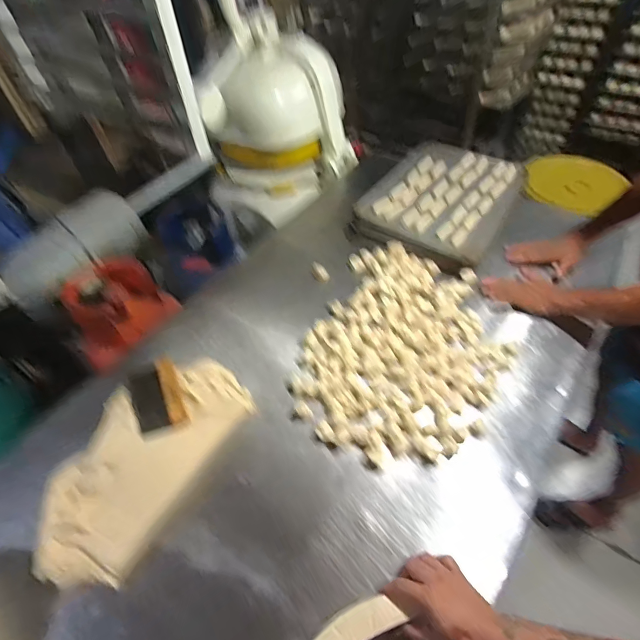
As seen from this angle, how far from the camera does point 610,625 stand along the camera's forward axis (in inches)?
46.74

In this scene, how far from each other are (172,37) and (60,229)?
94.6 cm

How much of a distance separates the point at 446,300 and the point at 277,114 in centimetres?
83.4

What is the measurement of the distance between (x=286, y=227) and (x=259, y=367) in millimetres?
745

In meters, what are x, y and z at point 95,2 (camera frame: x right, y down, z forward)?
(-0.630, -0.889, 1.170)

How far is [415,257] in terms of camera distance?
1.085 metres

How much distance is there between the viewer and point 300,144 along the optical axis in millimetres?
1414

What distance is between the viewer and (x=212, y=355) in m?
0.922

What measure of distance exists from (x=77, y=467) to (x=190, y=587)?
298 mm

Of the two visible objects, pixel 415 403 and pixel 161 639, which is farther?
pixel 415 403

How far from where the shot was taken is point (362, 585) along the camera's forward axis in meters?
0.649

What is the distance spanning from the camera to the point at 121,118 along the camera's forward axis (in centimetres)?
142.5

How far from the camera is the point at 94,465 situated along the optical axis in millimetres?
757

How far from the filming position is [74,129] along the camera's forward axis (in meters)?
1.403

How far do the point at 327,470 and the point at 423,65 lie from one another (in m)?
1.522

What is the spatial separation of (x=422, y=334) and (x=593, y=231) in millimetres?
767

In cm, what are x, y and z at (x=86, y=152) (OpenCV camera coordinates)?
(-82.2, -58.7, 146.5)

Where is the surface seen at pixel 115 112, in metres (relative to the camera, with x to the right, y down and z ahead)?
(-0.688, -0.699, 1.406)

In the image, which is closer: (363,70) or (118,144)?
(118,144)

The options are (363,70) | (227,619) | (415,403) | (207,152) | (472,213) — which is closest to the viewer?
(227,619)

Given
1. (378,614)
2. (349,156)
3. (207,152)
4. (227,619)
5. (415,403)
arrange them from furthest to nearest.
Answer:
1. (349,156)
2. (415,403)
3. (207,152)
4. (227,619)
5. (378,614)

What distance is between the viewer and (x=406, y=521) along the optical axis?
27.95 inches
